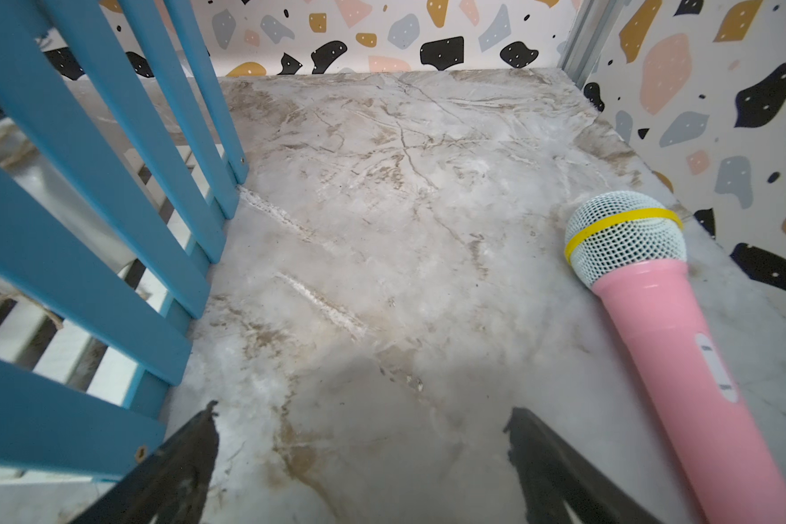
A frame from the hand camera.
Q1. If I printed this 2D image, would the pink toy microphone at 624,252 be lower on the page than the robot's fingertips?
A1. No.

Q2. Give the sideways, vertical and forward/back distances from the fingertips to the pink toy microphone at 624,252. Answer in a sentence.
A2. The displacement from the fingertips to the pink toy microphone at 624,252 in the end-effector frame is 12.8 cm right, 2.2 cm up and 7.2 cm forward.

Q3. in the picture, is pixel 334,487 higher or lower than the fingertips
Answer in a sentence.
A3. Pixel 334,487 is lower in the picture.

